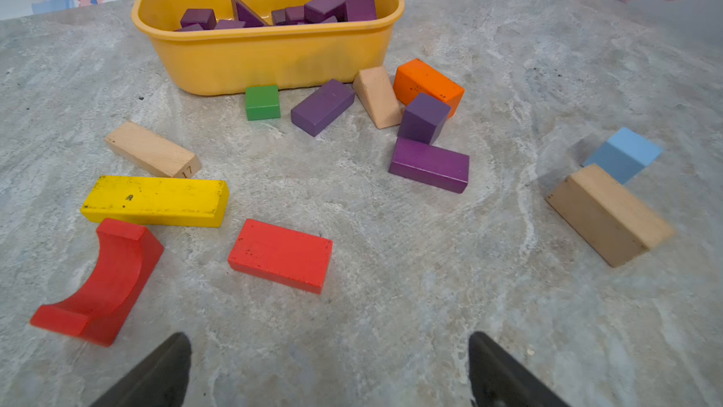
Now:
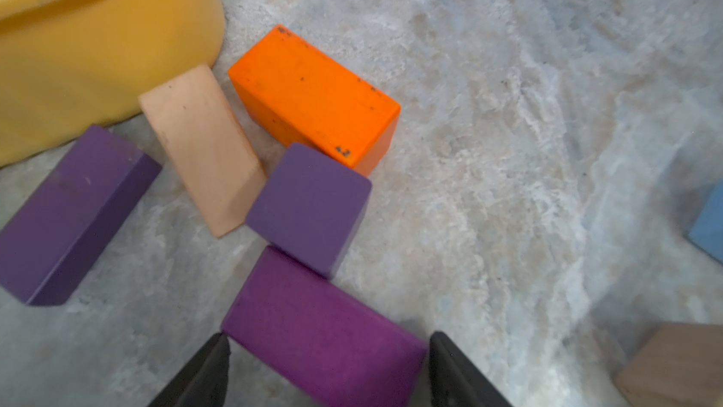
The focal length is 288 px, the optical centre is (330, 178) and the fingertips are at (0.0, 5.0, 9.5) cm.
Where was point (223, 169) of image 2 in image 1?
[385, 105]
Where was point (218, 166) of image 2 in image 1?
[385, 102]
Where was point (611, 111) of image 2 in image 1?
[553, 121]
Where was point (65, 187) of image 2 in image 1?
[325, 94]
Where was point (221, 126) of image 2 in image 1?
[387, 89]
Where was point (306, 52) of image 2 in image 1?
[427, 67]
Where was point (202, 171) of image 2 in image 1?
[378, 102]
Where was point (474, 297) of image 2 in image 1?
[489, 166]
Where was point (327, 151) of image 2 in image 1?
[435, 96]
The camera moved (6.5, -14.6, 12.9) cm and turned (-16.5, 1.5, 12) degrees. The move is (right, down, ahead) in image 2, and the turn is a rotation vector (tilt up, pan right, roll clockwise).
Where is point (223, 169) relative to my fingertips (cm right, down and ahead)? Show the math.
Match in image 1: (385, 105)
Lens distortion: small
Without the rotation = (385, 105) rotated by (16.5, -1.5, -12) degrees = (356, -3)
Shift in y = -3 - 169 = -172 px
Pixels from centre = -3 - 178 = -181 px
Depth = (focal length × move down - pixels from centre × move ahead) / shift = (288 × (-14.6) - (-181) × 12.9) / (-172) = (-4204.8 - (-2334.9)) / (-172) = -1869.9 / (-172) = 10.9 cm
Right of the camera = (x - centre x) × depth / focal length = (223 - 330) × 10.9 / 288 = -4.0 cm
Down from the camera = (y - centre y) × depth / focal length = (169 - 178) × 10.9 / 288 = -0.3 cm
Offset = (right, down, depth) - fingertips = (-4.0, -0.3, 10.9) - (0.0, 5.0, 9.5) = (-4.0, -5.3, 1.4) cm
Between the fingers? no
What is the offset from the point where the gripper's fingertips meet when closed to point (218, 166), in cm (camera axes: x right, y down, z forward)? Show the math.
Match in image 1: (385, 102)
Lens distortion: small
Without the rotation = (385, 102) rotated by (16.5, -1.5, -12) degrees = (356, -7)
Shift in y = -7 - 166 = -173 px
Pixels from centre = -7 - 178 = -185 px
Depth = (focal length × move down - pixels from centre × move ahead) / shift = (288 × (-14.6) - (-185) × 12.9) / (-173) = (-4204.8 - (-2386.5)) / (-173) = -1818.3 / (-173) = 10.5 cm
Right of the camera = (x - centre x) × depth / focal length = (218 - 330) × 10.5 / 288 = -4.1 cm
Down from the camera = (y - centre y) × depth / focal length = (166 - 178) × 10.5 / 288 = -0.4 cm
Offset = (right, down, depth) - fingertips = (-4.1, -0.4, 10.5) - (0.0, 5.0, 9.5) = (-4.1, -5.4, 1.0) cm
Between the fingers? no
